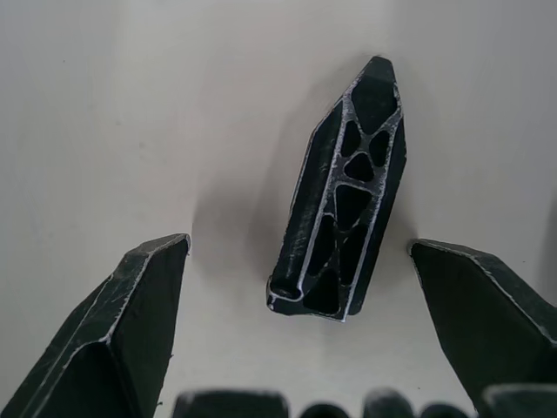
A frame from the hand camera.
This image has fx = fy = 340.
<question>Can you tell how far point (348, 296) is from the camera?</question>
<answer>Point (348, 296) sits about 9.2 cm away.</answer>
<question>How far is point (348, 296) from point (451, 332)?</question>
<answer>Roughly 2.6 cm.</answer>
<question>the depth at point (280, 283)?</question>
<answer>Roughly 9.1 cm.</answer>
<question>How much farther away does point (153, 102) sit than point (451, 332)?</question>
<answer>Point (153, 102) is 2.3 cm farther back.</answer>
